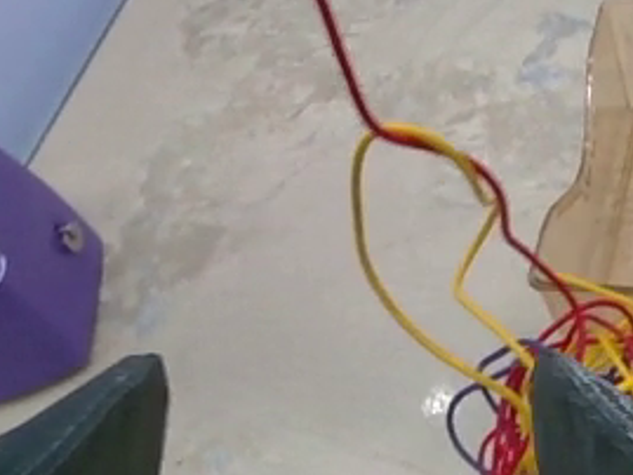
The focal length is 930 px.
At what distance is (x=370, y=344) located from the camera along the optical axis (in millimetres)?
429

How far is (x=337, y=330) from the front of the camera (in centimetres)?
44.2

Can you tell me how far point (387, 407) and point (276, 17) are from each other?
325 mm

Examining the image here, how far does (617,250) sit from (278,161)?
0.209m

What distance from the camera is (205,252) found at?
0.514 m

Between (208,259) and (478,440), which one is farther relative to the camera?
(208,259)

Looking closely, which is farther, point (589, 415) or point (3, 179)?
point (3, 179)

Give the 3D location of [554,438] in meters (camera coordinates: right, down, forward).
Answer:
(0.034, 0.029, 0.130)

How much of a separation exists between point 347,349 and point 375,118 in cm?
14.4

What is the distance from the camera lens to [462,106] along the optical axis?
50.6 cm

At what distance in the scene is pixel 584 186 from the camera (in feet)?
1.267

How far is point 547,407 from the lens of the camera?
136 mm

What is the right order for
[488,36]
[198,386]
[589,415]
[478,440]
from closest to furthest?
[589,415]
[478,440]
[198,386]
[488,36]

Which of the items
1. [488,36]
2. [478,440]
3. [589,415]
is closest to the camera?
[589,415]

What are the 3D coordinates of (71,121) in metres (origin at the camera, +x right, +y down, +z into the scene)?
(-0.170, -0.081, 0.654)

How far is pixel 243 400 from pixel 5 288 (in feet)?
0.426

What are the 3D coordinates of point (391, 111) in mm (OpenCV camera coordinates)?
(43, -71, 528)

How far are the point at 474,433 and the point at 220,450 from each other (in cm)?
12.0

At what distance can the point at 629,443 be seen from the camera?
101 mm

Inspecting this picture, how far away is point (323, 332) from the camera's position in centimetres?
44.5

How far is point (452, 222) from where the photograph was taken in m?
0.457

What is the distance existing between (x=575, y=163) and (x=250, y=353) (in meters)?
0.184
